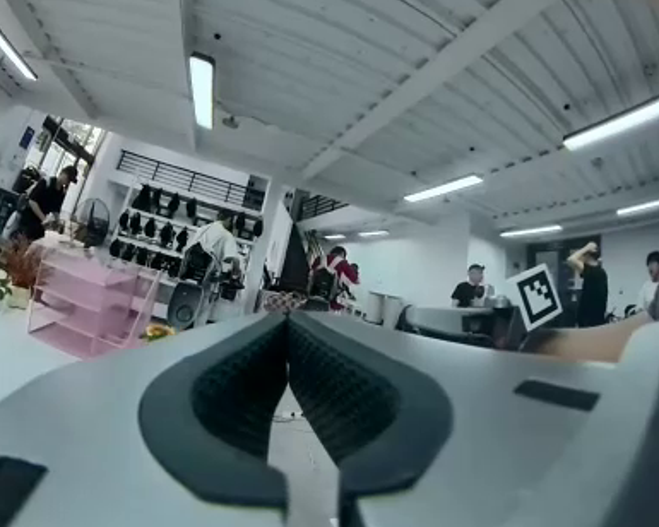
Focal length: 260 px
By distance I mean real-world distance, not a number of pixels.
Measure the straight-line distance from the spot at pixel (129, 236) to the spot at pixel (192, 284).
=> ~1.54 m
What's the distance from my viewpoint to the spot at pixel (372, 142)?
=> ~2.96 m
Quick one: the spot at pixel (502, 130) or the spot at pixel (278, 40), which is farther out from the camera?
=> the spot at pixel (502, 130)
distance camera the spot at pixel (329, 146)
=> ~3.14 m
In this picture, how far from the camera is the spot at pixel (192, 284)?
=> ~2.23 m
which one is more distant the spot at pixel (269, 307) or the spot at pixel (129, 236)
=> the spot at pixel (269, 307)
